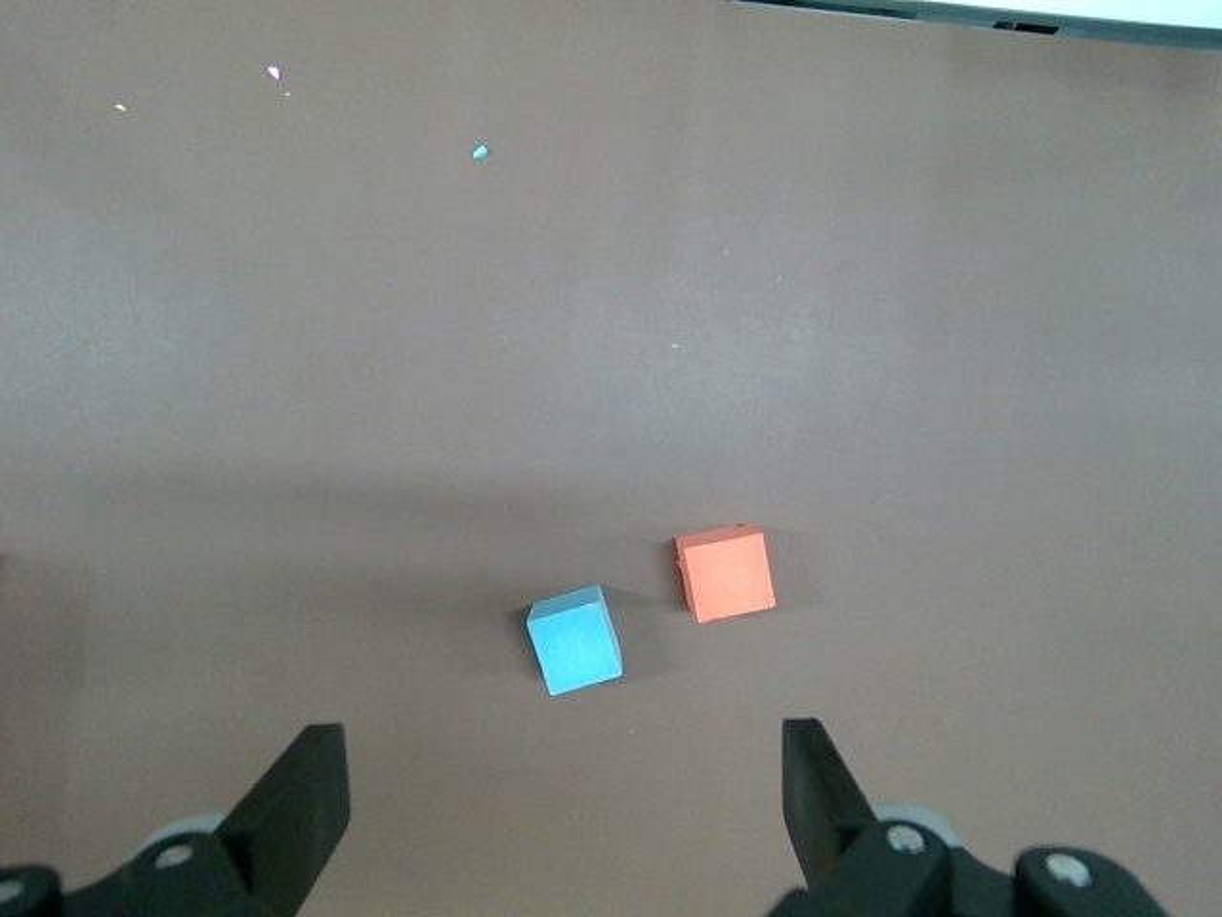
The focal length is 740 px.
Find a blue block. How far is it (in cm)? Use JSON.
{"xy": [569, 629], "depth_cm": 56.5}
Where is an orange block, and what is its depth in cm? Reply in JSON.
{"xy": [722, 562], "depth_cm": 56.2}
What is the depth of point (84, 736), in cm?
61.9
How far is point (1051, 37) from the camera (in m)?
0.60
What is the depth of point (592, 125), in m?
0.60
